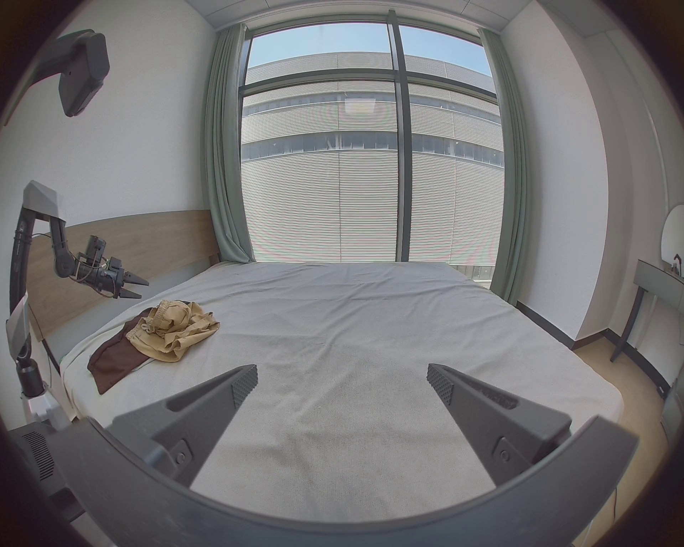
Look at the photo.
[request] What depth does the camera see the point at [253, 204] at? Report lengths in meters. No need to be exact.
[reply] ~1.42m
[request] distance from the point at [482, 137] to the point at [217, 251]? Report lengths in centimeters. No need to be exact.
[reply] ~252cm
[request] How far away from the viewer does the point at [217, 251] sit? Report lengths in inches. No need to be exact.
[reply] ~57in
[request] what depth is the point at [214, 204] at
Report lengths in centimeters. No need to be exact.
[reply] ~126cm
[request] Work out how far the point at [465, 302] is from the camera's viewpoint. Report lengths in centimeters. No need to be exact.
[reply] ~74cm
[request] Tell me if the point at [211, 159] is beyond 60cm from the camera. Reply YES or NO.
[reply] YES
